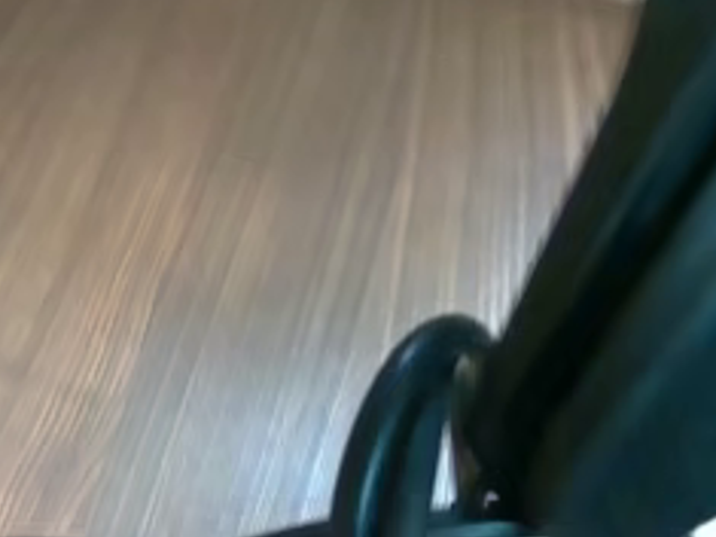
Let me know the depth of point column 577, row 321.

77 mm or so.

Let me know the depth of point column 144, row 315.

498 mm or so.

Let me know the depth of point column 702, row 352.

74 mm or so.

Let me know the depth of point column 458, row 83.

682 mm or so.

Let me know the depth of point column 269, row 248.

546 mm or so.

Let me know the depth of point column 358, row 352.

519 mm or so.

